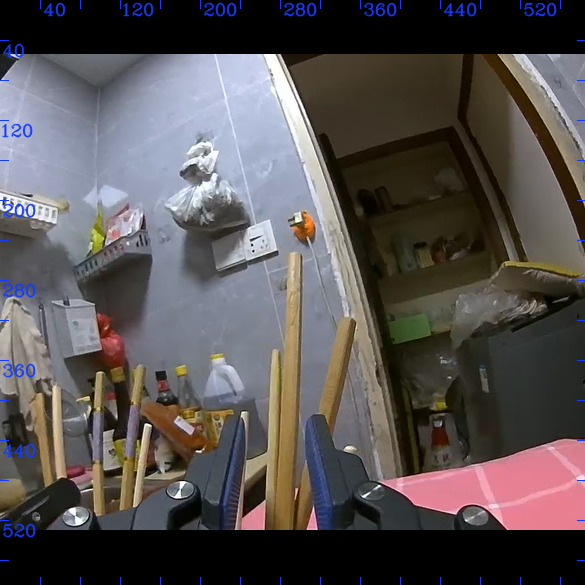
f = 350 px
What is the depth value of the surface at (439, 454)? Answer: 143.6cm
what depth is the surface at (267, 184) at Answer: 87.2cm
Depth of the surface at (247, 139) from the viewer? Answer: 90.8cm
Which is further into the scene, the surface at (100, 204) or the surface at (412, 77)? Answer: the surface at (412, 77)
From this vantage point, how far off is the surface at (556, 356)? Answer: 89.1cm
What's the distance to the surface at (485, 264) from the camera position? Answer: 184.6cm
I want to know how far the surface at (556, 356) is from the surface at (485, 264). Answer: 106.0cm
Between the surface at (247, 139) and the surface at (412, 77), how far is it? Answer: 120.1cm
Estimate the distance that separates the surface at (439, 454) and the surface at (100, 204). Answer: 182.3cm
